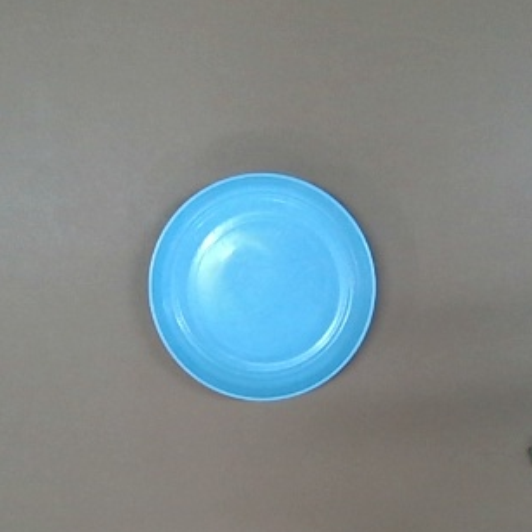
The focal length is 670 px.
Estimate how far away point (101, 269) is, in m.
0.610
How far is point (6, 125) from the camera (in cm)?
58.6
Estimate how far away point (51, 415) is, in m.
0.633
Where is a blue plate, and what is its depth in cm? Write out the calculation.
Position in the image: (264, 286)
Edges: (149, 286), (375, 286)
Size in the image = 375 - 149 = 226 px
Physical size ≈ 19.8 cm
Distance from the camera = focal length × physical size / size in the image = 670 × 19.8 / 226 = 58.7 cm
